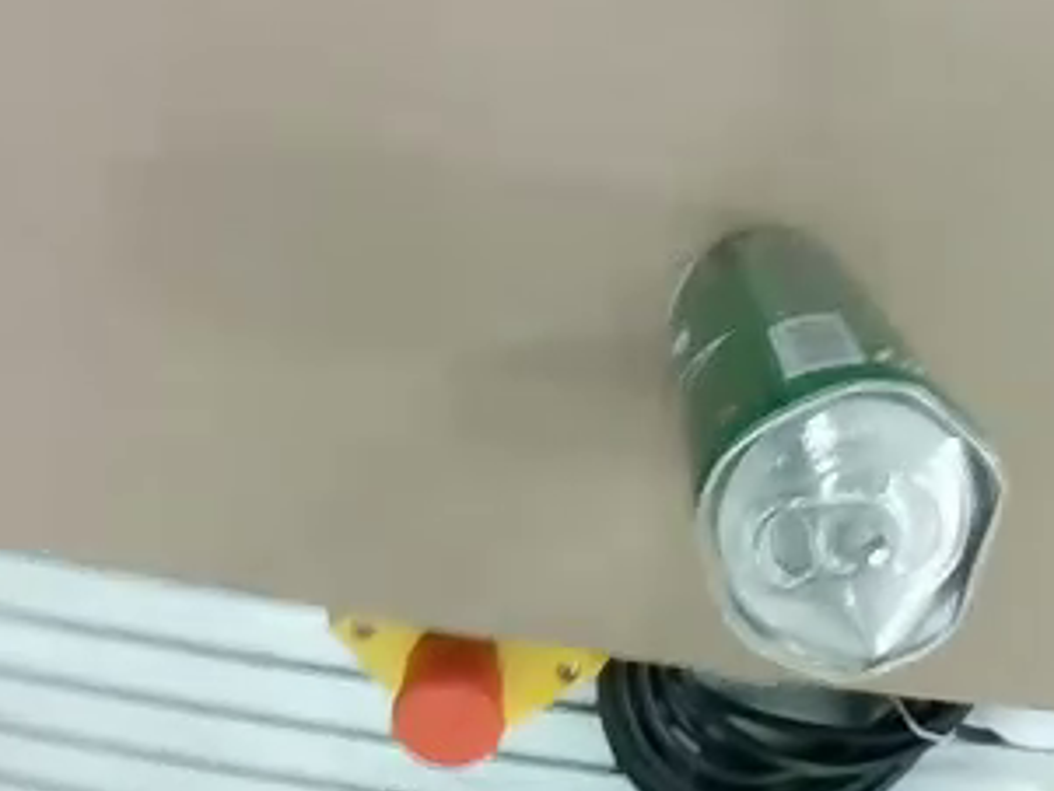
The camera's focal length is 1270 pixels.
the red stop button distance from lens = 36.8 cm
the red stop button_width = 3.1 cm
